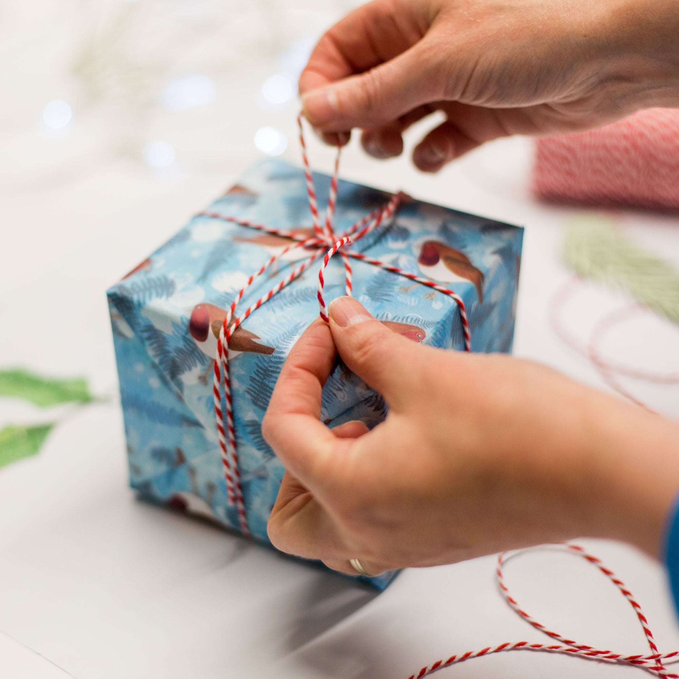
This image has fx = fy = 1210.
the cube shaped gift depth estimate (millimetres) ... 502
